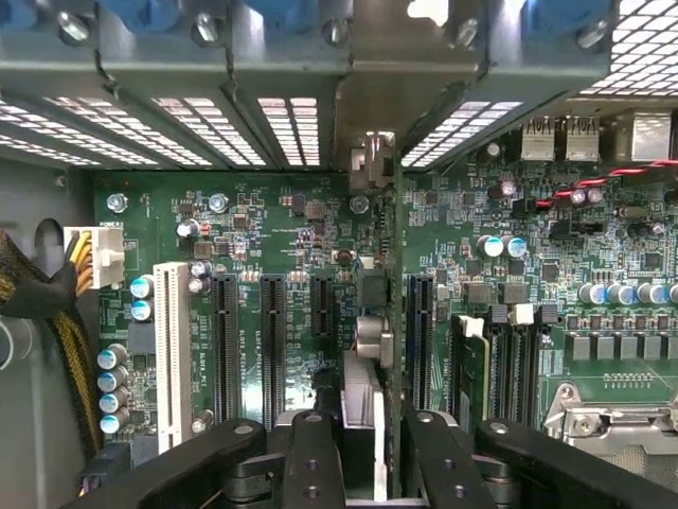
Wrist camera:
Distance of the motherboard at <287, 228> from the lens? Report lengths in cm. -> The camera is 17.4cm from the motherboard at <287, 228>.
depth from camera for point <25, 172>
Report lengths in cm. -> 14.1cm or so.
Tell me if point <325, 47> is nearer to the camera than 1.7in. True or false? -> false
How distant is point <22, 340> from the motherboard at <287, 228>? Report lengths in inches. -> Best guess: 3.9in.
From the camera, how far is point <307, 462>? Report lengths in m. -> I'd estimate 0.084m.
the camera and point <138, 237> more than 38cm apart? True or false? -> false
